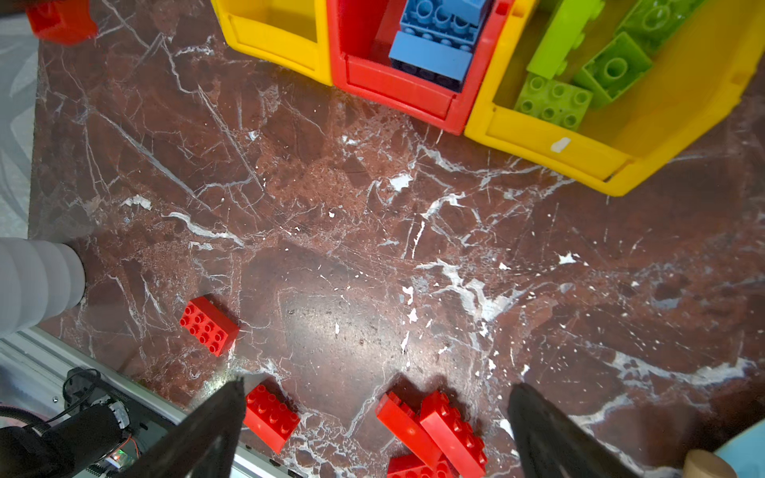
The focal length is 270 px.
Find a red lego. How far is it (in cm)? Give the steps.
Location: (450, 432)
Endpoints: (440, 448), (469, 425)
Size in pixels = √((469 − 440)² + (448 − 425)²) = 37 px
Physical size ≈ 3.5 cm
Depth = focal length × physical size ÷ size in pixels = 270 × 3.5 ÷ 37 = 25.5 cm
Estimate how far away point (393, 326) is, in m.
0.274
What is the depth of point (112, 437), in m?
0.353
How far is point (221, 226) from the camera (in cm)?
31.9
